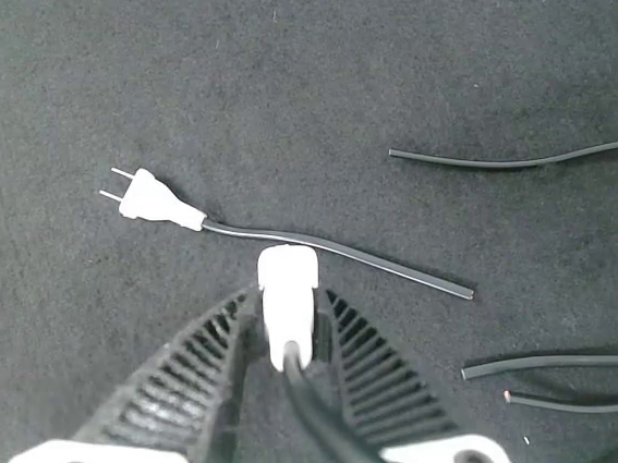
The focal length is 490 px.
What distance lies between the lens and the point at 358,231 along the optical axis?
22.1 centimetres

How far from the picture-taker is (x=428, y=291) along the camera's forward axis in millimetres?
210

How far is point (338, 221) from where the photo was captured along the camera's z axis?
224 mm

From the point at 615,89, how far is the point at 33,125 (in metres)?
0.285

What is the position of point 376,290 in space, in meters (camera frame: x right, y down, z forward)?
(0.030, 0.026, 0.216)

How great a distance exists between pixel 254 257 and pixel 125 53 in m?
0.130

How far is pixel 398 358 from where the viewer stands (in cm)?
10.0

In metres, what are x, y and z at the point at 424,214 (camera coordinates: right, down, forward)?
(0.051, -0.008, 0.215)

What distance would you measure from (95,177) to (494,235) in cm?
19.9

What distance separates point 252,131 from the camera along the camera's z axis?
240 mm

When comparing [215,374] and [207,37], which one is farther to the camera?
[207,37]

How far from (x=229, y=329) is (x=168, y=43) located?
7.67 inches

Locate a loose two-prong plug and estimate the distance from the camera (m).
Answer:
(149,203), 0.245 m

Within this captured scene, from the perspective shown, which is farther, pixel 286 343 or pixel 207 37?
pixel 207 37

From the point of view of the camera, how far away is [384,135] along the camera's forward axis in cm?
22.4

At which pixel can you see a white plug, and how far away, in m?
(287, 288), 0.127 m

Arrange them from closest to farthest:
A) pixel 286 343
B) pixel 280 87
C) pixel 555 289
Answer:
pixel 286 343, pixel 555 289, pixel 280 87

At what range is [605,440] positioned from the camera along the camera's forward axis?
187 millimetres

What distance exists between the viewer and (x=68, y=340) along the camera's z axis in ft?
0.830
